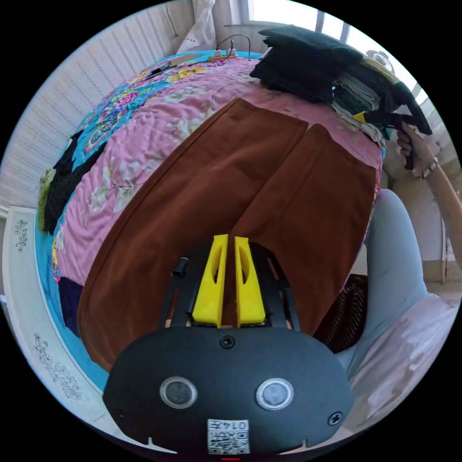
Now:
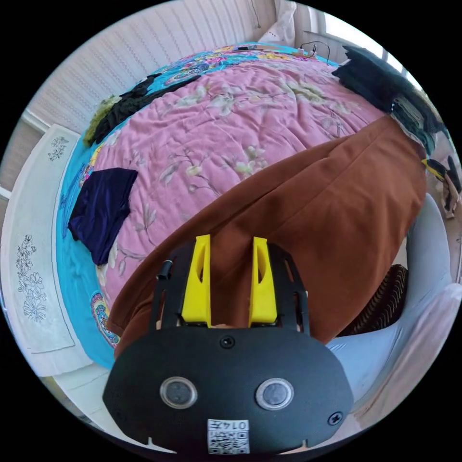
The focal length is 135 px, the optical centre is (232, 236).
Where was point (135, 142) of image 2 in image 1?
[78, 258]
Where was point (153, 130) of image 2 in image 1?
[85, 244]
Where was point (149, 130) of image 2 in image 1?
[83, 244]
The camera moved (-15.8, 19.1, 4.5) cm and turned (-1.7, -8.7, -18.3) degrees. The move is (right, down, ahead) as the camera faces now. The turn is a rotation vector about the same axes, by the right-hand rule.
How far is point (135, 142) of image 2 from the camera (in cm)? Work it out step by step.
Same point in image 1: (78, 258)
Lens distortion: too large to triangulate
Depth by eye ≈ 28.6 cm
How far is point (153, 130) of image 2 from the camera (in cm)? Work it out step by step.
Same point in image 1: (85, 244)
Lens distortion: too large to triangulate
Depth by eye ≈ 28.3 cm
